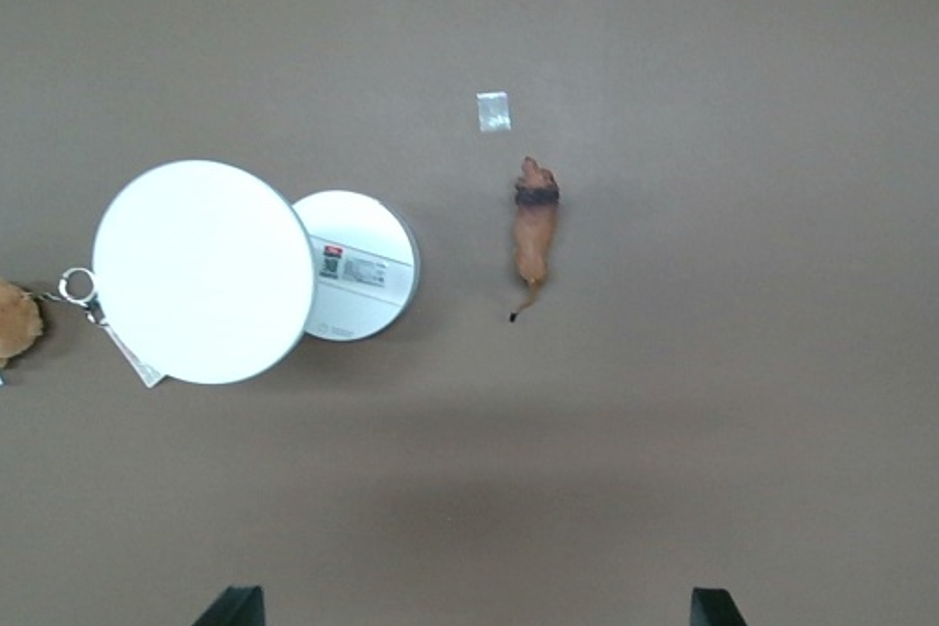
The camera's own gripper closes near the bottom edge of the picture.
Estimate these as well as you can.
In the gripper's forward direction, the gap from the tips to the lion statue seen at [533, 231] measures 39 cm.
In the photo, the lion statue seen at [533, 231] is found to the right of the gripper.
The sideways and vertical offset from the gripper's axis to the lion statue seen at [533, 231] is 2 cm to the right and 10 cm up.
